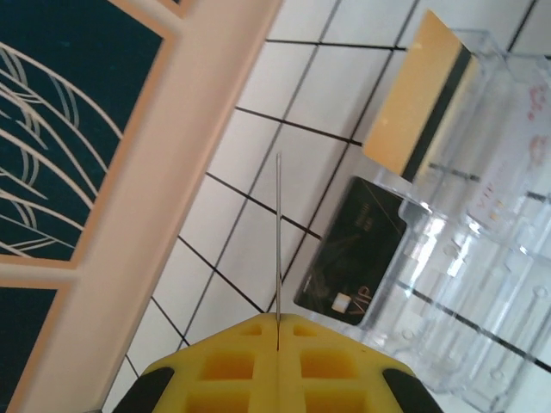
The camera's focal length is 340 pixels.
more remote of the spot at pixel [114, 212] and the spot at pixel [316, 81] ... the spot at pixel [114, 212]
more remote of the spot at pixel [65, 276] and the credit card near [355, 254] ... the spot at pixel [65, 276]
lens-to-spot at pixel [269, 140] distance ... 41.3 centimetres
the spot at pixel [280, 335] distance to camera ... 7.8 centimetres
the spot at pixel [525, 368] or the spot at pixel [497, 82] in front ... the spot at pixel [525, 368]
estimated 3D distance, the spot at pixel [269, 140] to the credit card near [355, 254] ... 24.3 centimetres
